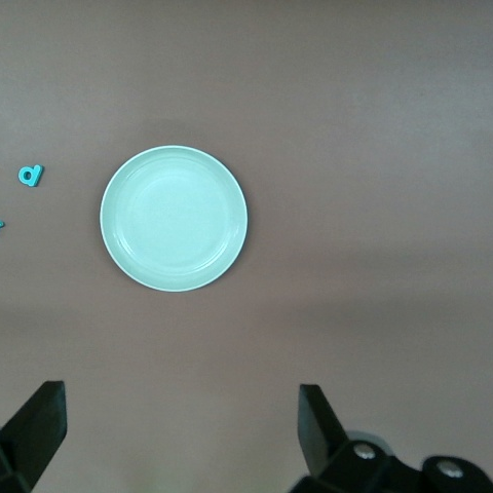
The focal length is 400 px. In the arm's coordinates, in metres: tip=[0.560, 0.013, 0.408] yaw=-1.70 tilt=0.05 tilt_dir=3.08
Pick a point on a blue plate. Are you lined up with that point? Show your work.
Blue plate: pixel (174, 218)
Where the gripper would land: (200, 241)
Offset right in the image ≈ -0.036 m
Offset up in the image ≈ 0.034 m
Image right, in the arm's axes = (cos(yaw), sin(yaw)) = (cos(-1.70), sin(-1.70)) = (-0.129, -0.992)
Image up, in the arm's axes = (-sin(yaw), cos(yaw)) = (0.992, -0.129)
Move = offset right · image right + offset up · image up = -0.036 · (-0.129, -0.992) + 0.034 · (0.992, -0.129) = (0.038, 0.031) m
New position = tip + move = (0.560, 0.013) + (0.038, 0.031) = (0.598, 0.044) m
Length of the move = √(0.038² + 0.031²) = 0.049 m
Lined up (within 0.02 m)? 0.049 ≥ 0.02, so no
